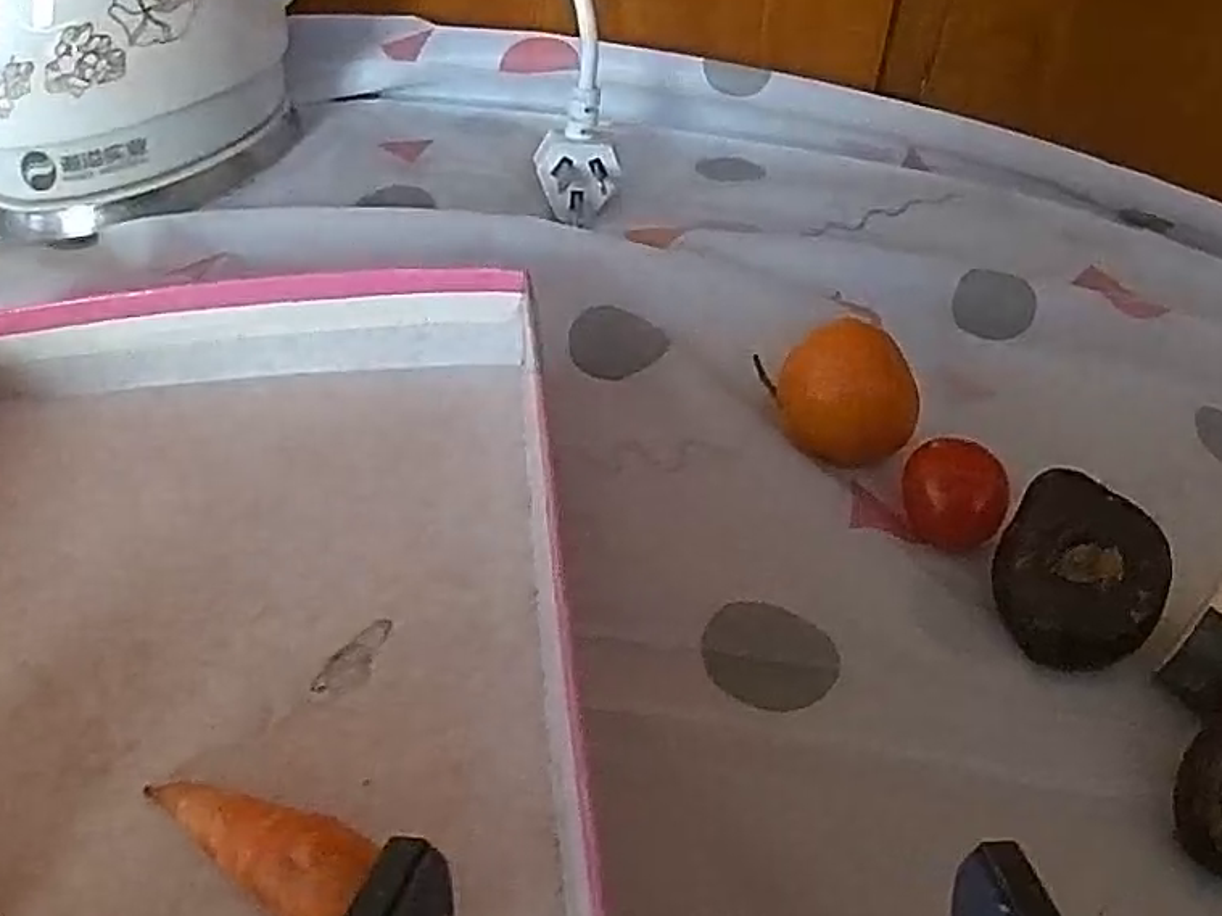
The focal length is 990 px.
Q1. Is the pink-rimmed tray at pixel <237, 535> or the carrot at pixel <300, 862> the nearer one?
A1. carrot

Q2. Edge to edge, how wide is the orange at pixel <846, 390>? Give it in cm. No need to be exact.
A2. 4

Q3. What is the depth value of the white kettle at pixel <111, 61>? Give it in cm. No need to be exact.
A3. 28

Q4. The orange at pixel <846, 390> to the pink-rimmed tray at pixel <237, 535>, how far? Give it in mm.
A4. 156

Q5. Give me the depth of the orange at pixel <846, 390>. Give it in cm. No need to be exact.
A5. 25

